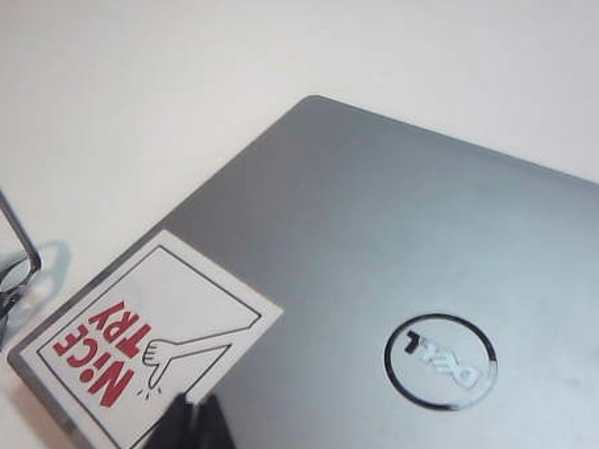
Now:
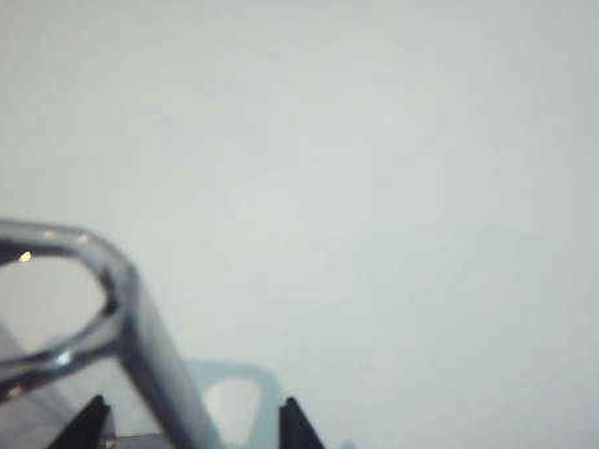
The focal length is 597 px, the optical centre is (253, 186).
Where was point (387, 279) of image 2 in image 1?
[114, 198]
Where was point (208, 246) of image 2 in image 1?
[22, 212]
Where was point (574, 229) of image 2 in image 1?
[192, 157]
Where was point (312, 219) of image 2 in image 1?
[77, 185]
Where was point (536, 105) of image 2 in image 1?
[182, 110]
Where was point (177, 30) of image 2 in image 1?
out of view
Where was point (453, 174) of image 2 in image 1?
[144, 148]
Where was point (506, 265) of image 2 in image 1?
[165, 178]
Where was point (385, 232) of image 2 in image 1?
[112, 180]
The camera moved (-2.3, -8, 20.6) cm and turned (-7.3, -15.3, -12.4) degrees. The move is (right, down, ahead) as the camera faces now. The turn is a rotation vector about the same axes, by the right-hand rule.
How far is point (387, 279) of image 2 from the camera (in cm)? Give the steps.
Match in image 1: (114, 198)
Lens distortion: small
With the camera's turn undone = (114, 198) rotated by (7.3, 15.3, 12.4) degrees = (283, 110)
Disparity in y = 110 − 279 = -169 px
Pixels from centre = 110 − 186 = -76 px
Depth = (focal length × move down − pixels from centre × move ahead) / disparity = (597 × (-8) − (-76) × 20.6) / (-169) = (-4776 − (-1565.6)) / (-169) = -3210.4 / (-169) = 19.0 cm
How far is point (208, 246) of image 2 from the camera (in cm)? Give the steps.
Match in image 1: (22, 212)
Lens distortion: small
With the camera's turn undone = (22, 212) rotated by (7.3, 15.3, 12.4) degrees = (198, 106)
Disparity in y = 106 − 246 = -140 px
Pixels from centre = 106 − 186 = -80 px
Depth = (focal length × move down − pixels from centre × move ahead) / disparity = (597 × (-8) − (-80) × 20.6) / (-140) = (-4776 − (-1648)) / (-140) = -3128 / (-140) = 22.3 cm
